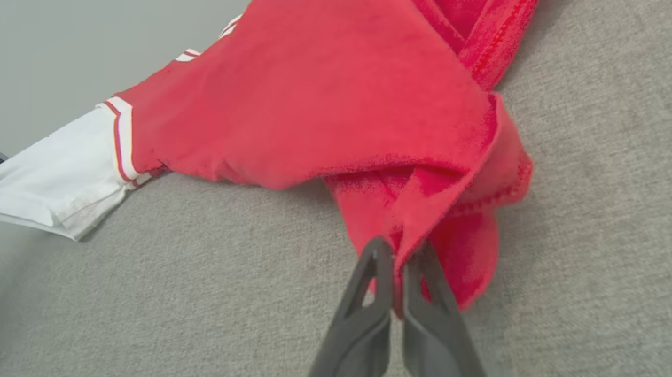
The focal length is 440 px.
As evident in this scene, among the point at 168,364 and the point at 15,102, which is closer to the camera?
the point at 168,364

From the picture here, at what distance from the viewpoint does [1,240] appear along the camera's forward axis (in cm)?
43.4

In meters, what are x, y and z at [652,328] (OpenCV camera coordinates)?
(0.072, 0.032, 0.091)

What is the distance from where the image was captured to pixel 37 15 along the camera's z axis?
2.593ft

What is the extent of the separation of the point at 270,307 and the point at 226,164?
79mm

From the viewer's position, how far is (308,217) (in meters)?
0.18

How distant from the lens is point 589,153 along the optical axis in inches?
4.81

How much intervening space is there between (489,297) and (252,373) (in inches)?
3.47

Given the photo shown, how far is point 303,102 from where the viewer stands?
17.1cm

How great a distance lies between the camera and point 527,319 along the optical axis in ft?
0.36

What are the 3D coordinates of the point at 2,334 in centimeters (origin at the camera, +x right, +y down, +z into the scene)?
(-21.2, 9.4, 29.7)

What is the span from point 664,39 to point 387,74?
0.292 feet

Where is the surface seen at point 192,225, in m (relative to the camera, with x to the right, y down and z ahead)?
(-0.070, 0.019, 0.227)

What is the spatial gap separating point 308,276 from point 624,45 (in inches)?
5.30

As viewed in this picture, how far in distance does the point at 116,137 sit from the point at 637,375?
30.9cm

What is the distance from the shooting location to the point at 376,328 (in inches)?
2.99

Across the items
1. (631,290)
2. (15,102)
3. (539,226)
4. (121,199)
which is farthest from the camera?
(15,102)

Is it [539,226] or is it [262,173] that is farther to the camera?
[262,173]

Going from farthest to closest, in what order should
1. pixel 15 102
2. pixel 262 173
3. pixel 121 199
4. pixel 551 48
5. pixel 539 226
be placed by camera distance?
1. pixel 15 102
2. pixel 121 199
3. pixel 262 173
4. pixel 551 48
5. pixel 539 226

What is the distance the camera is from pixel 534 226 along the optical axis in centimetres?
12.0

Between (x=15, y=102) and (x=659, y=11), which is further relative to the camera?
(x=15, y=102)

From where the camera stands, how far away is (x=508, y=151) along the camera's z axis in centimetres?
10.9

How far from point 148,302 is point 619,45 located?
22.2 cm
